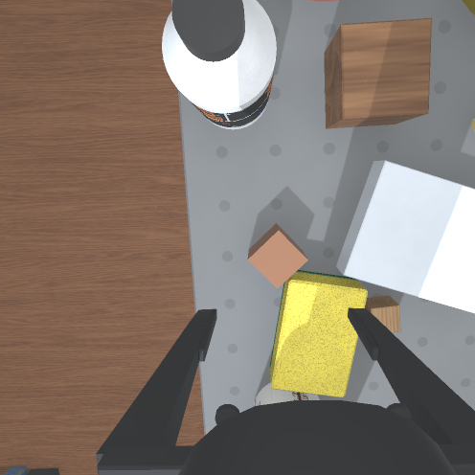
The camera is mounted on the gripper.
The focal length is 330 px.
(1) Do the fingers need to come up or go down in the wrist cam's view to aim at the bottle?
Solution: Up
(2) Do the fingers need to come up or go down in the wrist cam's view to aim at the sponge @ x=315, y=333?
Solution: Down
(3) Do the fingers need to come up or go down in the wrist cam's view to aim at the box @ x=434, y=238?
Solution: Up
